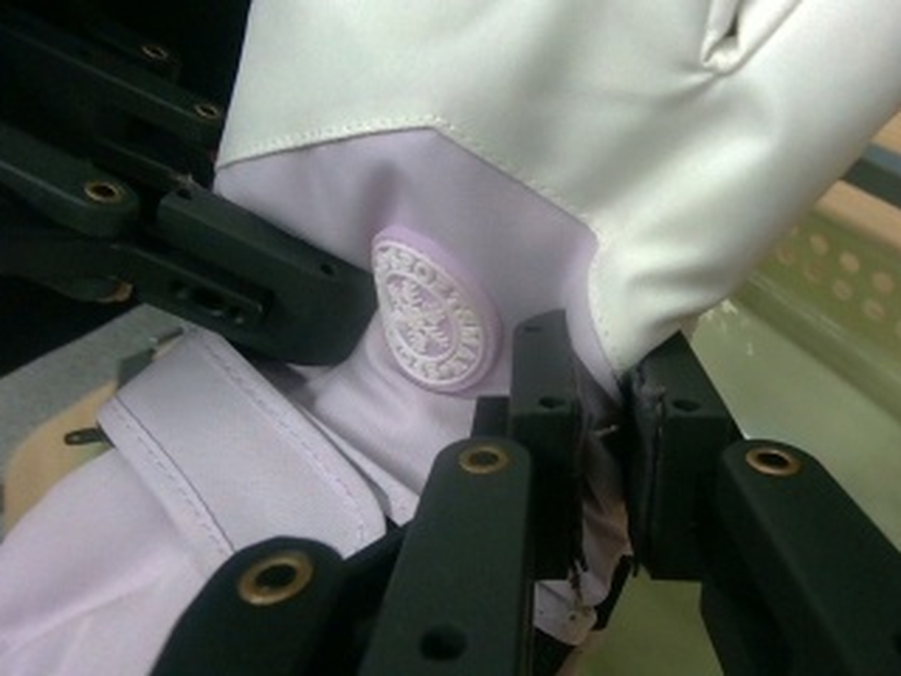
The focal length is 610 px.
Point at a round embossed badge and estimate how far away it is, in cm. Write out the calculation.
Position in the image: (437, 288)
Edge pixels: (392, 229), (469, 383)
Span in pixels = √((469 - 392)² + (383 - 229)²) = 172 px
Actual span ≈ 3.0 cm
Distance = focal length × actual span / span in pixels = 610 × 3.0 / 172 = 10.6 cm
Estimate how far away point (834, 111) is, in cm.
7.8
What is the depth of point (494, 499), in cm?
6.2
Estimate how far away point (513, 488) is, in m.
0.064
